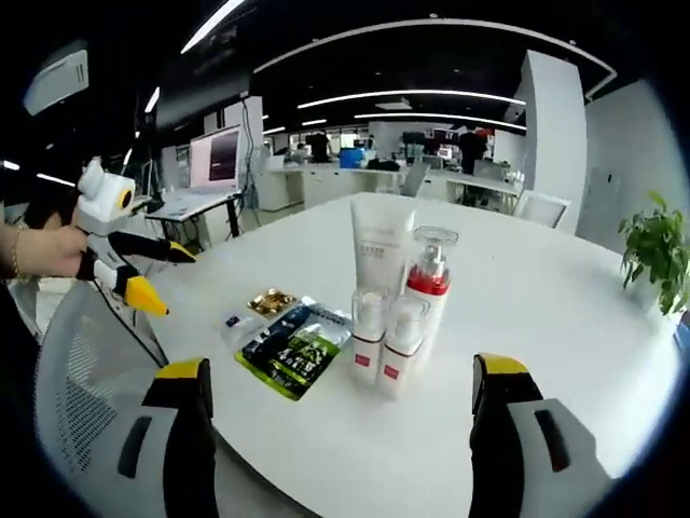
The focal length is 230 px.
Depth-wise, the point at x=408, y=245 or the point at x=398, y=119: which comes first?
Answer:
The point at x=408, y=245.
Any idea how far the point at x=408, y=245 is from the point at x=224, y=397?
Answer:
26.2 centimeters.
The point at x=341, y=416 — depth?
Answer:
19.6 centimeters.
Please determine whether the point at x=276, y=169 is closer to the camera than the point at x=418, y=106.
Answer:
Yes.
